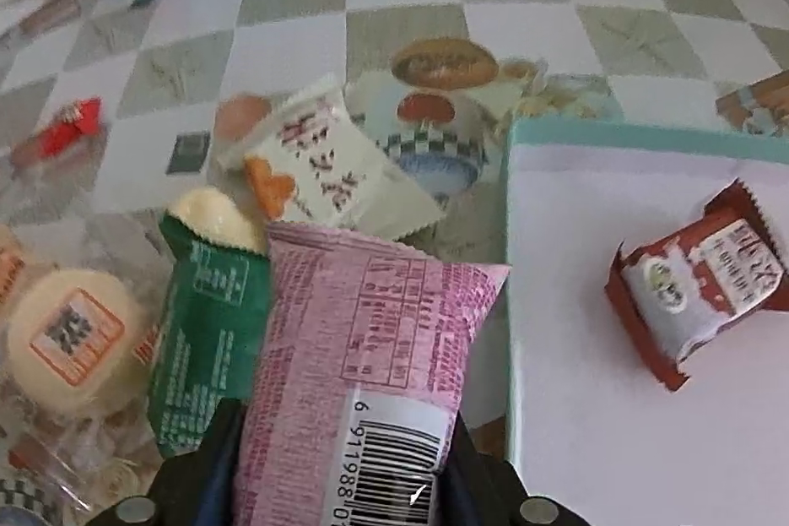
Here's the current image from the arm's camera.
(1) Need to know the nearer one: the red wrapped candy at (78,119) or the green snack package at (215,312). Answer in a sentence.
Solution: The nearer one is the green snack package.
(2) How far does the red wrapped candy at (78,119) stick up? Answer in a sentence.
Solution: It's 1.6 centimeters tall.
